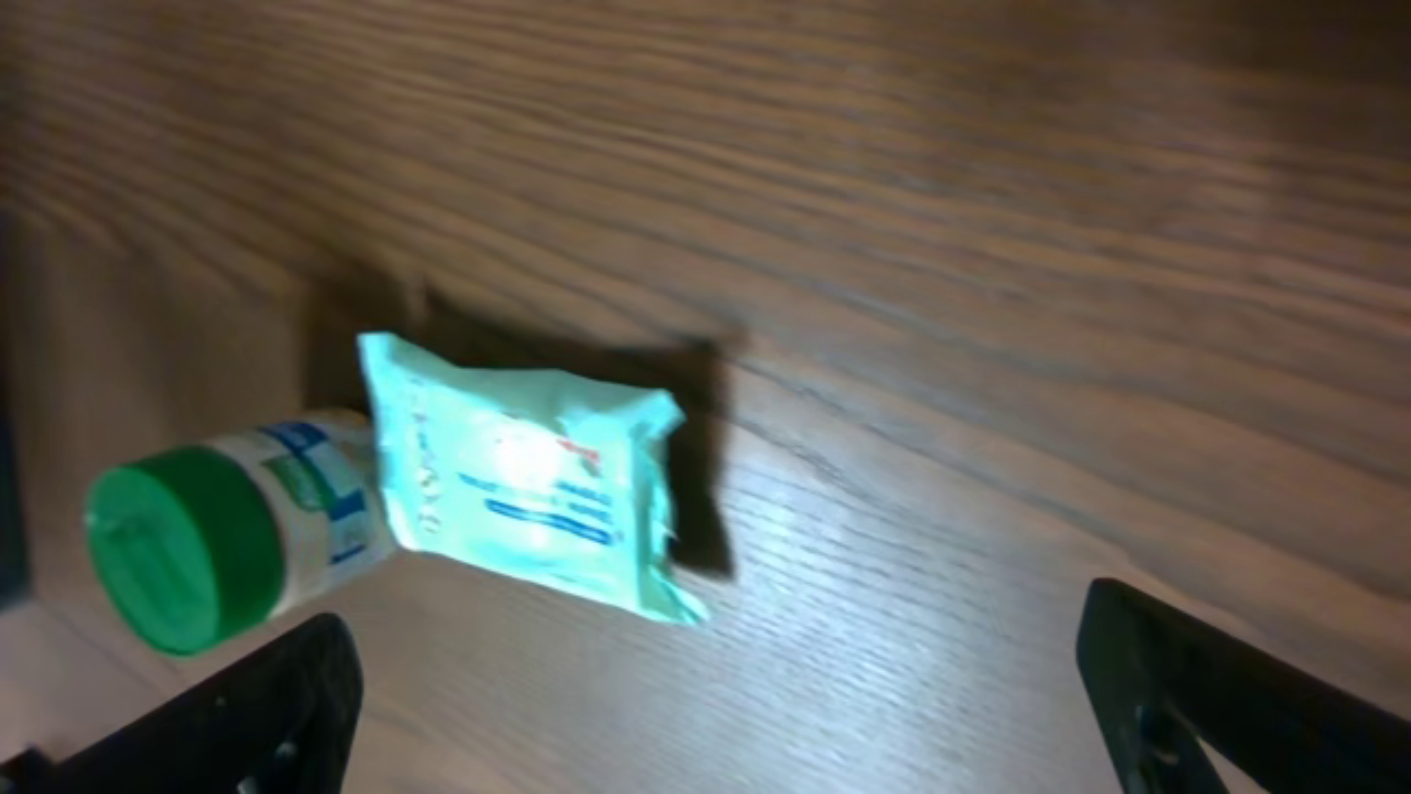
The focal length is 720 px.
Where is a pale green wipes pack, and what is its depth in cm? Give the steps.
Location: (521, 451)
Edge pixels: (512, 573), (554, 370)
Size in the image = sqrt((554 - 512)^2 + (573 - 370)^2) = 207 px
Real size: about 6.9 cm
Depth = focal length * real size / size in the image = 720 * 6.9 / 207 = 24.0 cm
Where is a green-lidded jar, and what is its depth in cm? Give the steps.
Location: (237, 521)
Edge pixels: (214, 439), (268, 616)
Size in the image = sqrt((268 - 214)^2 + (616 - 439)^2) = 185 px
Real size: about 6.1 cm
Depth = focal length * real size / size in the image = 720 * 6.1 / 185 = 23.7 cm
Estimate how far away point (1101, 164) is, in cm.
16.8
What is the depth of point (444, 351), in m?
0.264
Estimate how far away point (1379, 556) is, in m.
0.165
